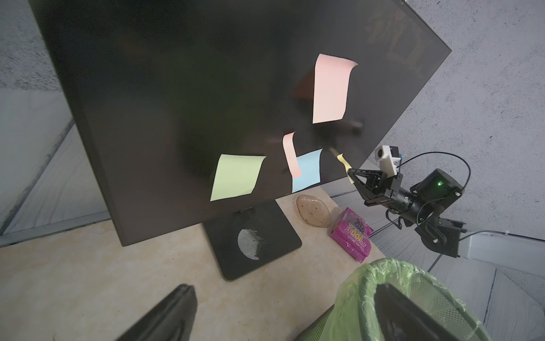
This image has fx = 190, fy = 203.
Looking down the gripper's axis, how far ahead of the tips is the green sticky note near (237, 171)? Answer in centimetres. 19.9
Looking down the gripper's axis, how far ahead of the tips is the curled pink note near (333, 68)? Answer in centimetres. 22.6
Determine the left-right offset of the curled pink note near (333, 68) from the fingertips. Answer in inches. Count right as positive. 3.0
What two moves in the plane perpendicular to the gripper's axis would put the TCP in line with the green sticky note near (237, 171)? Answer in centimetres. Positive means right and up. [-5.9, -3.6]
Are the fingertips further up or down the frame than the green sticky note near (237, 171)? Down
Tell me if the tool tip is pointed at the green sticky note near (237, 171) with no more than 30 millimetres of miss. No
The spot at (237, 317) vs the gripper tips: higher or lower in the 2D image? Lower
